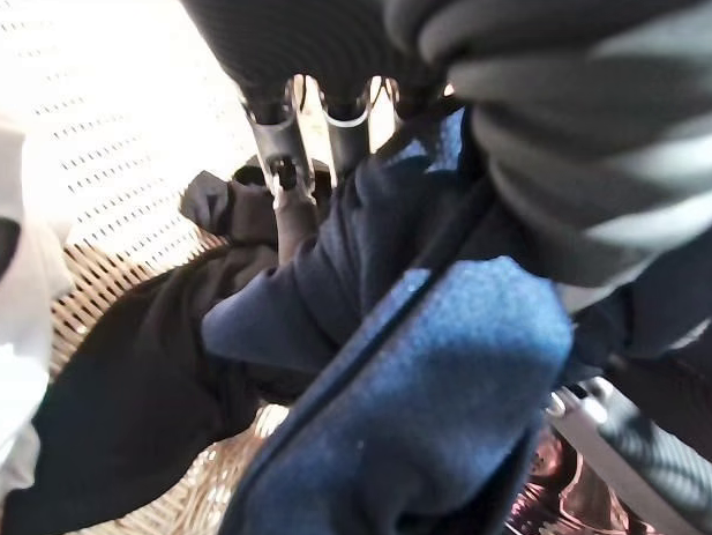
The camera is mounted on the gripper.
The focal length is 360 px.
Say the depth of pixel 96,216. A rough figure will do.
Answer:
9 inches
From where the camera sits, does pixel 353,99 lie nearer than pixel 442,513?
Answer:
Nope
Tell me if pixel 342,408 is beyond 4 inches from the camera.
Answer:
Nope
